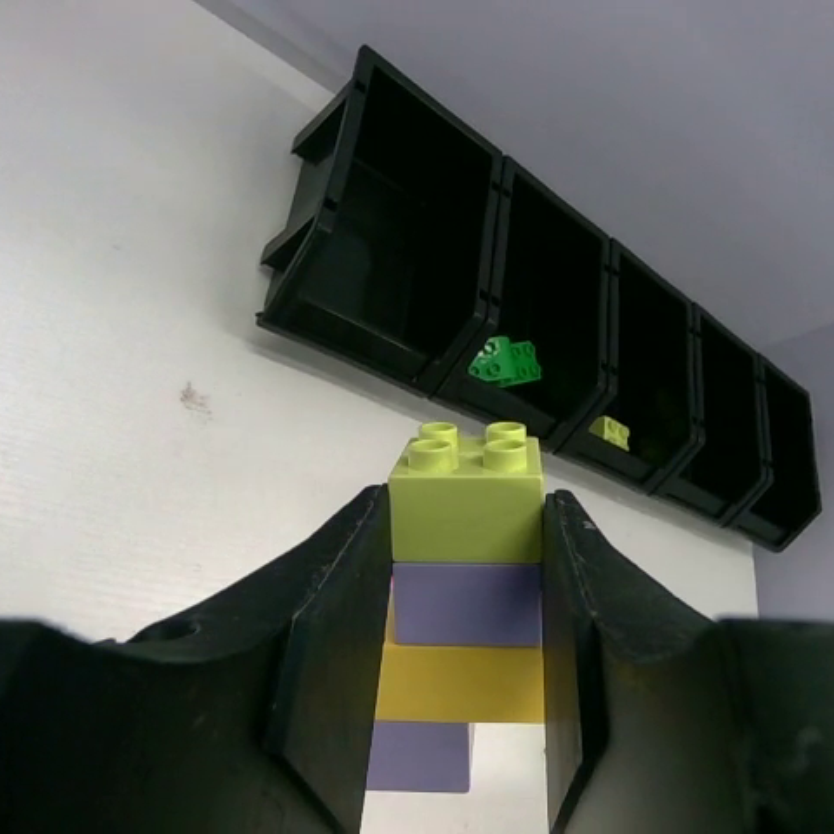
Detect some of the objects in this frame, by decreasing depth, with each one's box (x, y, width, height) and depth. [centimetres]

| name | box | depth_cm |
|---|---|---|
| black storage bin | [730, 360, 92, 191] | 72.2 |
| black storage bin | [650, 306, 121, 219] | 65.6 |
| black storage bin | [559, 242, 145, 244] | 61.5 |
| black storage bin | [436, 158, 174, 292] | 57.1 |
| black storage bin | [257, 47, 245, 346] | 47.8 |

